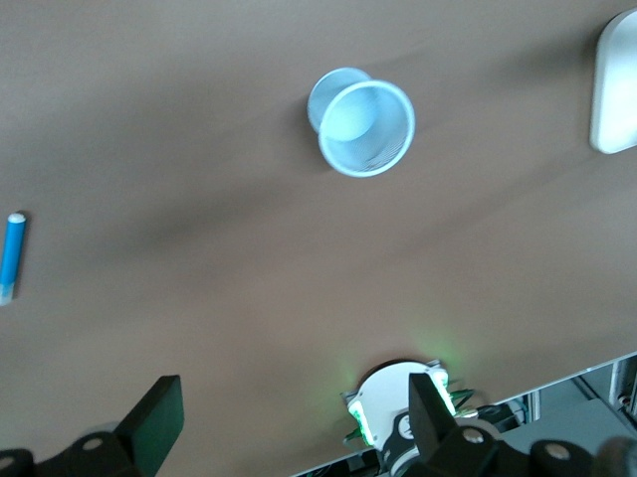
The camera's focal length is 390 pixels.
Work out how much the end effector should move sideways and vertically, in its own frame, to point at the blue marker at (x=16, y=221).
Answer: 32.5 centimetres left, then 5.0 centimetres up
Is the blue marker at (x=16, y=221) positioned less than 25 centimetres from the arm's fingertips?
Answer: no
